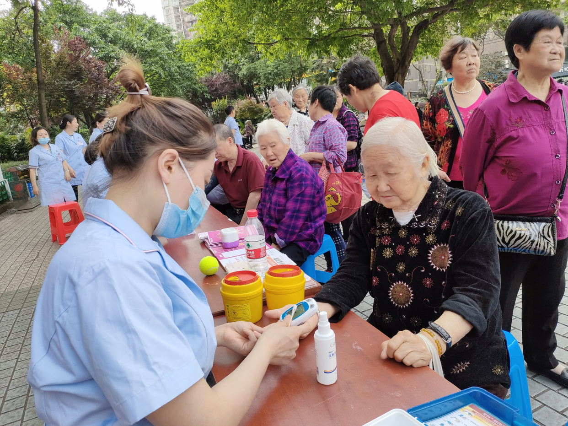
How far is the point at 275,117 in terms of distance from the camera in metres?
5.02

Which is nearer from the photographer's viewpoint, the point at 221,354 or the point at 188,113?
the point at 188,113

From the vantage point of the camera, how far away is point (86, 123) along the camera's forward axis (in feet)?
76.2

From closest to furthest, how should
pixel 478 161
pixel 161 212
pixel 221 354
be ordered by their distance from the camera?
pixel 161 212 < pixel 221 354 < pixel 478 161

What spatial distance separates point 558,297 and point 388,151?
5.13 ft

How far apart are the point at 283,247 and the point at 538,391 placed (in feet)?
6.19

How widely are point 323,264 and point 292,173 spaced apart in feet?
6.85

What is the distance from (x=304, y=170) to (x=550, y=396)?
7.10ft

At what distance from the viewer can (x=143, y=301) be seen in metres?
0.85

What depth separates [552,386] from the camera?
2.35m

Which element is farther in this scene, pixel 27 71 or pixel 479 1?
pixel 27 71

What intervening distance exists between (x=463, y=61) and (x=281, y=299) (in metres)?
2.33

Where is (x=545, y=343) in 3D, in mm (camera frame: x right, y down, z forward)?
(1615, 808, 2342)

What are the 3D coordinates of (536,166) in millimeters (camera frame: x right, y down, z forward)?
(1335, -245, 2006)

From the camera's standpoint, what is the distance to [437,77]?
847 inches

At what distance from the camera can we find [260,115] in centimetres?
2475

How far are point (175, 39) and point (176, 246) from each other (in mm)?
29597

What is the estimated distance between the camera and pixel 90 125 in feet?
66.3

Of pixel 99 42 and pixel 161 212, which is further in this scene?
pixel 99 42

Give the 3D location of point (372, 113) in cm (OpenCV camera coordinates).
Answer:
(72, -82, 311)

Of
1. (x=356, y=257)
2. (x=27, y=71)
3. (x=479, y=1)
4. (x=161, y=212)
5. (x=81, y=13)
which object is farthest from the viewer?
(x=81, y=13)

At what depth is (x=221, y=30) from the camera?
37.5ft

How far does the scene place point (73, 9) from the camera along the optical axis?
2131cm
